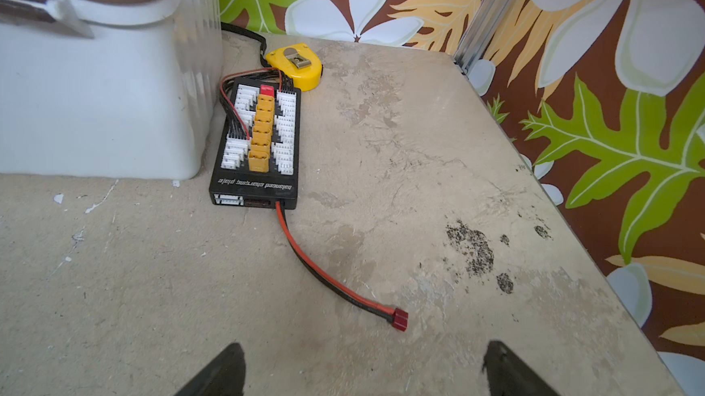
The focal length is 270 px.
Taken left-right from the claw, the black connector board at (240,187) is located 9.8 cm left.
Ignoring sideways offset, the black connector board at (240,187) is ahead of the fingertips along the approach axis by 14.1 cm.
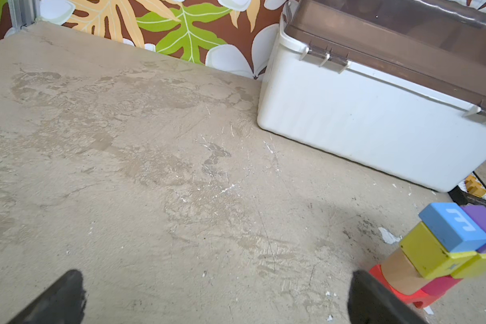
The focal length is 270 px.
Taken left-right from the claw, the yellow wedge-shaped block at (435,263) is located 16.3 cm right.
Ignoring sideways offset, the blue cube at (456,231) is ahead of the fingertips along the approach axis by 7.5 cm.
